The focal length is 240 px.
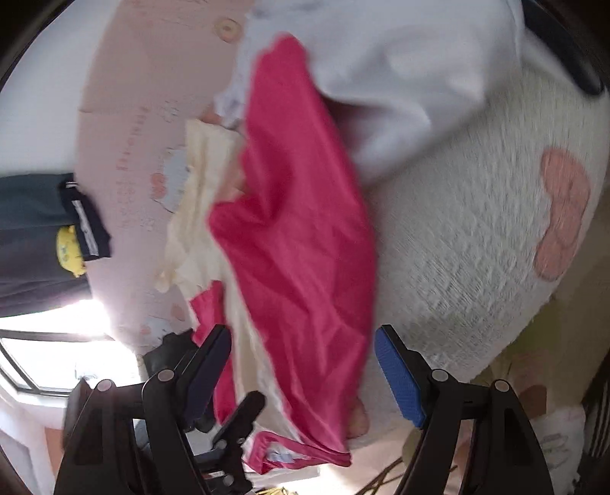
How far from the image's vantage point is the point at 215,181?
375 millimetres

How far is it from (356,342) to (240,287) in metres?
0.138

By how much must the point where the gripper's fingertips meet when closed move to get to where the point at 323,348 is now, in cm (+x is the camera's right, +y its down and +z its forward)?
(1.3, 2.2, 2.4)

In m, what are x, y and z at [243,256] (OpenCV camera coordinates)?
(-0.060, -0.007, 0.228)

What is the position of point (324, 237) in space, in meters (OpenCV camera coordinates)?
(0.012, -0.016, 0.142)

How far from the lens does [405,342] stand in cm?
11.9

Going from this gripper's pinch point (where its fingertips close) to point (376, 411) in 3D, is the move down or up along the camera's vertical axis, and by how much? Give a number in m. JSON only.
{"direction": "down", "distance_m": 0.069}

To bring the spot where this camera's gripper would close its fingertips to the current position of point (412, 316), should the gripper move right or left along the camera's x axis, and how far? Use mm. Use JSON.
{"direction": "right", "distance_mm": 57}

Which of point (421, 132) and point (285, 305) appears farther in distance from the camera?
point (285, 305)

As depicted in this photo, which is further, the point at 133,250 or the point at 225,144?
the point at 133,250

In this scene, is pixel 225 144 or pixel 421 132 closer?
pixel 421 132

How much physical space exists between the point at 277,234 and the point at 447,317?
0.490 ft

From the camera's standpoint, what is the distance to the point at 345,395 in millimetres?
142

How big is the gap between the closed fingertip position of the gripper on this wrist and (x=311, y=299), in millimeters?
38

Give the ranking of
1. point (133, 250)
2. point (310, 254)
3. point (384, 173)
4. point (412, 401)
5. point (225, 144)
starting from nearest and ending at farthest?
point (412, 401)
point (384, 173)
point (310, 254)
point (225, 144)
point (133, 250)

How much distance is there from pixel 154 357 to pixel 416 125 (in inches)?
28.61

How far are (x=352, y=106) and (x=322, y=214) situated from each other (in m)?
0.066

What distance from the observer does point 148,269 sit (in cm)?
63.0

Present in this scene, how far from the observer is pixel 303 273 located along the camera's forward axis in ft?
0.560

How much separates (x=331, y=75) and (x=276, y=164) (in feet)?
0.319

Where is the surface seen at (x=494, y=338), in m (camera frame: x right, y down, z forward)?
(0.093, 0.037, 0.082)

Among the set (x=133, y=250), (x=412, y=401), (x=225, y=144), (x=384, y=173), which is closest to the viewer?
(x=412, y=401)

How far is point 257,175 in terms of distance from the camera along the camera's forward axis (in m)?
0.195

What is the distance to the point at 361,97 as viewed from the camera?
8.6 cm

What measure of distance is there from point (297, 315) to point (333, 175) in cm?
11.1

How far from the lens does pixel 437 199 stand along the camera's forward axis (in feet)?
0.321

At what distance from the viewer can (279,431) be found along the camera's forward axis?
22.2cm
